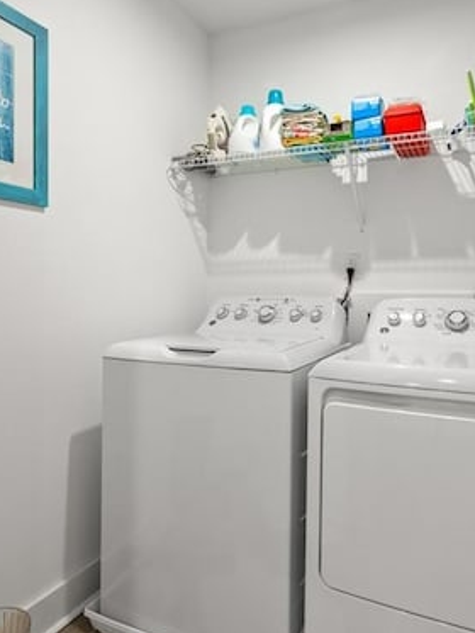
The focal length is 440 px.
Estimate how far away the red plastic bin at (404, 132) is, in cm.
172.6
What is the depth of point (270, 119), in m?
2.012
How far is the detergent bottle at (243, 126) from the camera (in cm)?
203.2
